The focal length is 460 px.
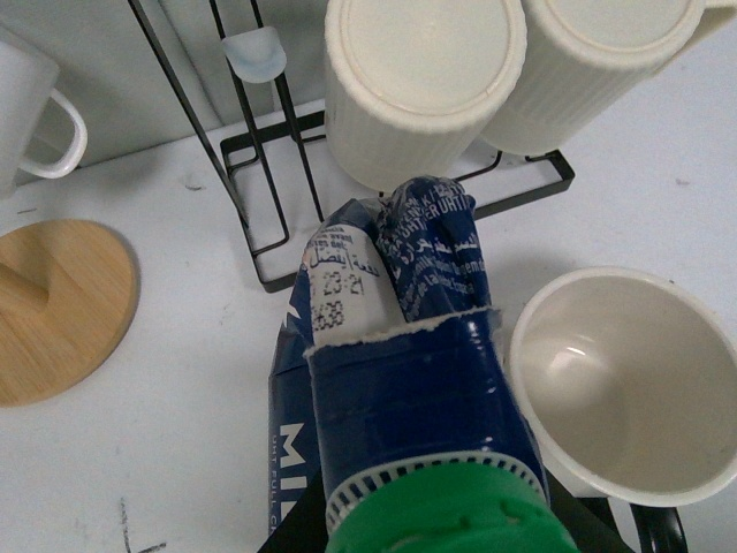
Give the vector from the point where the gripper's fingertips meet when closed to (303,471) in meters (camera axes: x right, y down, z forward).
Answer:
(-0.026, 0.028, 0.018)

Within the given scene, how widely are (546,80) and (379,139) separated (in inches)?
2.99

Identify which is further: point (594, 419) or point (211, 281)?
point (211, 281)

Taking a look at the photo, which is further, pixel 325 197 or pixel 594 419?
pixel 325 197

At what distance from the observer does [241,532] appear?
0.778 feet

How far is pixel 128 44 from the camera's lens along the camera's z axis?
0.860ft

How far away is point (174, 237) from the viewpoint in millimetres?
320

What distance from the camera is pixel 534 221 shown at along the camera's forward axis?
317mm

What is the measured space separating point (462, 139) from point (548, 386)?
155mm

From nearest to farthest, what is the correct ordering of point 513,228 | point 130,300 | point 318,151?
point 130,300
point 513,228
point 318,151

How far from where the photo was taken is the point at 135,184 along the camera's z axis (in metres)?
0.341

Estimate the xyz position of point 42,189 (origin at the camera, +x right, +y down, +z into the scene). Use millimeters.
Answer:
(-245, -70, 342)

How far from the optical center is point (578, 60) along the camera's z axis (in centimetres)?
17.6

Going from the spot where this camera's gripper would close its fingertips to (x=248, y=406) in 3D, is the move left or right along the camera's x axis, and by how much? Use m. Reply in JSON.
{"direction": "left", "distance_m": 0.079}

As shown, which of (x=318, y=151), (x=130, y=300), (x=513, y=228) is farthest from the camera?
(x=318, y=151)

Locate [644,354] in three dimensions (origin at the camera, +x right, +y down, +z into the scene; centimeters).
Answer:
(13.8, 3.6, 22.8)

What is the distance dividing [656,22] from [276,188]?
0.239 meters

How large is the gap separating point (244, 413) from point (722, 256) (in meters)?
0.322

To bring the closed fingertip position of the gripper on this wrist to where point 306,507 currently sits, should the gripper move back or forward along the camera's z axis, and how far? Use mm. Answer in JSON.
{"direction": "back", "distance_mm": 38}

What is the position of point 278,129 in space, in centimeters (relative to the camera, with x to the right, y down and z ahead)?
(-6.9, -11.7, 34.9)

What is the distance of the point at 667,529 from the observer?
0.530 ft

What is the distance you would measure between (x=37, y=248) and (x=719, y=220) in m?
0.463

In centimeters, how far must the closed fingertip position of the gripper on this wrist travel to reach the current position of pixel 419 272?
4.5

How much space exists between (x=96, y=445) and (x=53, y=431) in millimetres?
28

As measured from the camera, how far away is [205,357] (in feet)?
0.922

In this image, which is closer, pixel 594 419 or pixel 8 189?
pixel 8 189

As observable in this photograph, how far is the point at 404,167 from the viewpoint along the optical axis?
8.08 inches
